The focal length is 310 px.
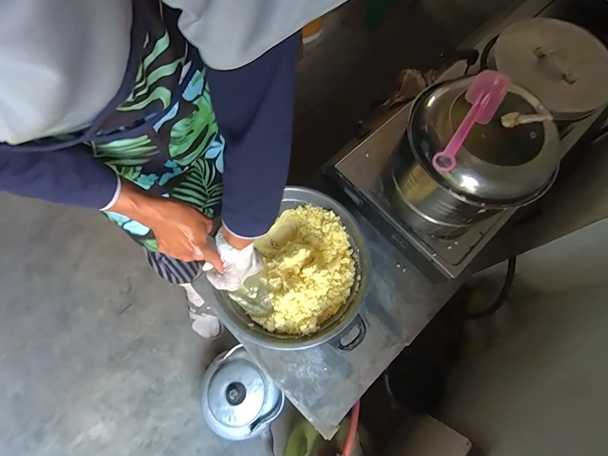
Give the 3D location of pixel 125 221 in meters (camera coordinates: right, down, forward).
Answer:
(-0.342, -0.013, 0.605)

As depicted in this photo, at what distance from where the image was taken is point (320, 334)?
0.578 m

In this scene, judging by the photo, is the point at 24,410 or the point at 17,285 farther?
the point at 17,285

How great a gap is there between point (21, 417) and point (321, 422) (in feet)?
3.249

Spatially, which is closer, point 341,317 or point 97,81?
point 97,81

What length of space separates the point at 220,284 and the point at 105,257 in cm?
84.2

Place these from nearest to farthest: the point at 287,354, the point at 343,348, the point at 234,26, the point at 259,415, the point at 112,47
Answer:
the point at 112,47
the point at 234,26
the point at 343,348
the point at 287,354
the point at 259,415

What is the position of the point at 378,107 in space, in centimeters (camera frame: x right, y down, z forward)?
(19.8, -31.8, 82.3)

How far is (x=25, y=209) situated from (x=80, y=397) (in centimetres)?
70.6

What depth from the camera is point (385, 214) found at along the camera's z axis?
0.643 metres

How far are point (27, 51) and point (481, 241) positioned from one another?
69.9 cm

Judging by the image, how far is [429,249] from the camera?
0.615 metres

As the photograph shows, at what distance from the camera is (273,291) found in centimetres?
60.6

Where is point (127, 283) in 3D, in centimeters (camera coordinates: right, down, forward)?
(-62.4, 19.6, 112.4)

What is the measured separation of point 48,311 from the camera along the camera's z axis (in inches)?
42.69

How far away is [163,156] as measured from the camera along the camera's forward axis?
1.513 ft

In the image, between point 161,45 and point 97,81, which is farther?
point 161,45

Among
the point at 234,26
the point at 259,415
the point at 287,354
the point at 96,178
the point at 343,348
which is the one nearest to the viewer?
the point at 234,26

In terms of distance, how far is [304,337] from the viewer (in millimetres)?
578

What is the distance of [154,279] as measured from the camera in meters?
1.130

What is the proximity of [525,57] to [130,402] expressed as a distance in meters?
1.414

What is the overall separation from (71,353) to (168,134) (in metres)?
0.966

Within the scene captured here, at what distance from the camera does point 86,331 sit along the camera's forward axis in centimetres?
104.1
